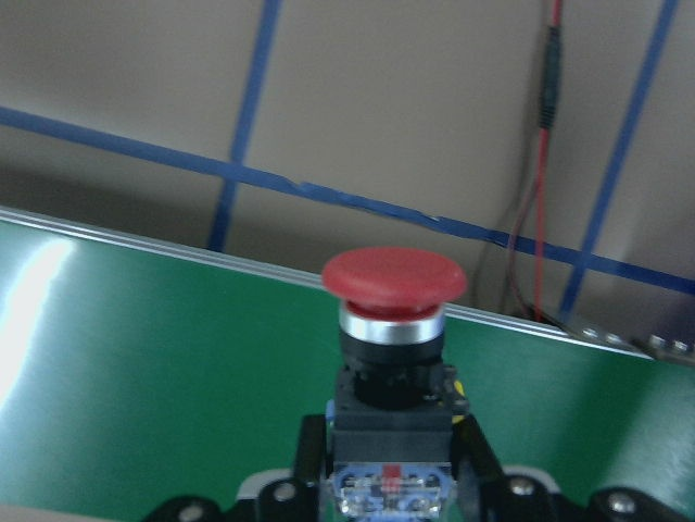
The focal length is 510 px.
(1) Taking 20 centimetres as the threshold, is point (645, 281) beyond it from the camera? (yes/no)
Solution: Yes.
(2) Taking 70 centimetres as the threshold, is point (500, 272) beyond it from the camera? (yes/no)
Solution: No.
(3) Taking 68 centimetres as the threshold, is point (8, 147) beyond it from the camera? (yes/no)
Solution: No.
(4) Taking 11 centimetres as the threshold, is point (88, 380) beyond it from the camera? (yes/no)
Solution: Yes.
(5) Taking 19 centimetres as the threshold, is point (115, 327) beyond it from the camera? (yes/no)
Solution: Yes.
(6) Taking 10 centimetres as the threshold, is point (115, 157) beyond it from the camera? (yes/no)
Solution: Yes.
